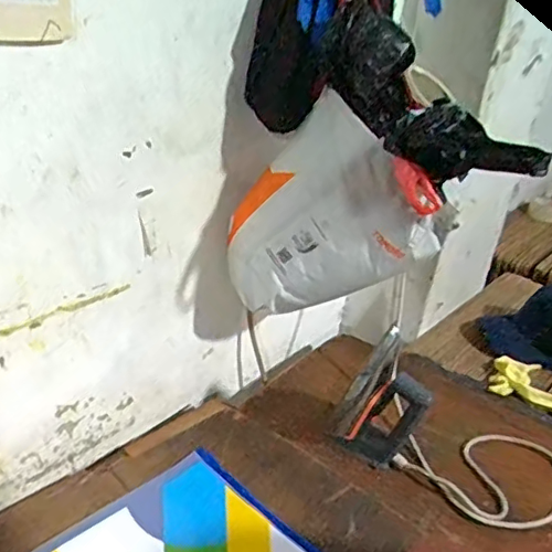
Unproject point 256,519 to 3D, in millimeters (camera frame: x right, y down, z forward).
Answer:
(-25, 315, 806)

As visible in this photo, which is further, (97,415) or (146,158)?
(97,415)

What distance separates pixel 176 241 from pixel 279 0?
0.332m

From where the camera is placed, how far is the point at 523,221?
1.812m

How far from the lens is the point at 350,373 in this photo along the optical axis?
1.120m

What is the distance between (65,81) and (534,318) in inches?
38.60

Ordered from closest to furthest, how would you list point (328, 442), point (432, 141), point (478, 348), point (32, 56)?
point (32, 56), point (432, 141), point (328, 442), point (478, 348)

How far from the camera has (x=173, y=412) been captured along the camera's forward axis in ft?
3.295

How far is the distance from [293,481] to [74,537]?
12.18 inches

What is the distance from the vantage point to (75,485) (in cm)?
84.3

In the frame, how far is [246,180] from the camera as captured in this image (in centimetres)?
87.6

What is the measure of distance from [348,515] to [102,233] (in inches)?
19.39

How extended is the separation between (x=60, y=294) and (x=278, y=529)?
0.402 meters

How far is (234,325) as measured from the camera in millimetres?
1058

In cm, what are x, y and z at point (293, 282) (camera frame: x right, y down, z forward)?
(2.3, 0.8, 85.1)

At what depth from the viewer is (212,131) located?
0.820 meters

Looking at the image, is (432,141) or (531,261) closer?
(432,141)

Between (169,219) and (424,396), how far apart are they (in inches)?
16.45

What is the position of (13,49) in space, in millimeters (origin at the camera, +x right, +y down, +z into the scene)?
(-242, -210, 580)

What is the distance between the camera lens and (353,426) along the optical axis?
907mm

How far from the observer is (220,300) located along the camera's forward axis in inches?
40.25

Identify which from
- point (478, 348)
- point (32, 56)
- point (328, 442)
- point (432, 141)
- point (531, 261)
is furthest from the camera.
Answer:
point (531, 261)
